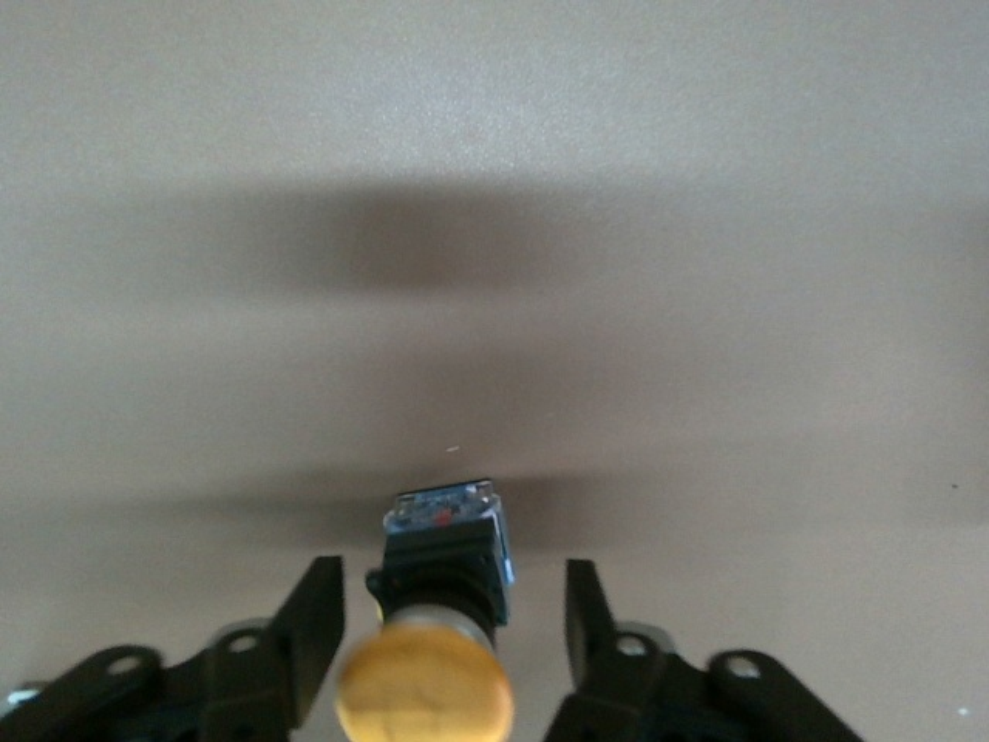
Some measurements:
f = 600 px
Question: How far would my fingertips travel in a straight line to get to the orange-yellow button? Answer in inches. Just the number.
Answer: 1.6

